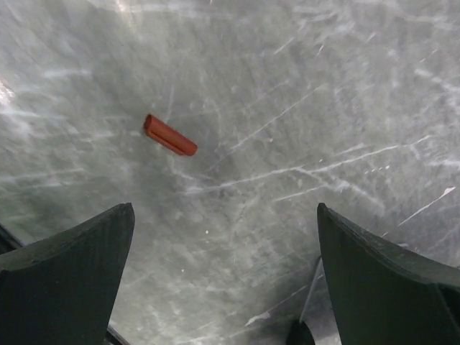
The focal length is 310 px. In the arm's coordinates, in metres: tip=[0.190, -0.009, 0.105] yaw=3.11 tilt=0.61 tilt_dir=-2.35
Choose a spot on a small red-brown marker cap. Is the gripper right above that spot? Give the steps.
Small red-brown marker cap: at (170, 136)
Going straight down, the gripper lands at: (175, 147)
Gap right in the picture ≈ -0.002 m
Gap up in the picture ≈ 0.009 m
Picture right, in the arm's axes = (cos(yaw), sin(yaw)) = (cos(3.11), sin(3.11)) = (-1.000, 0.032)
Picture up, in the arm's axes = (-sin(yaw), cos(yaw)) = (-0.032, -1.000)
Move = gap right × picture right + gap up × picture up = -0.002 × (-1.000, 0.032) + 0.009 × (-0.032, -1.000) = (0.002, -0.009) m
Target = tip + move = (0.190, -0.009) + (0.002, -0.009) = (0.192, -0.018) m
Distance to move = √(0.002² + (-0.009)²) = 0.009 m
Lined up (within 0.02 m)? 0.009 < 0.02, so yes
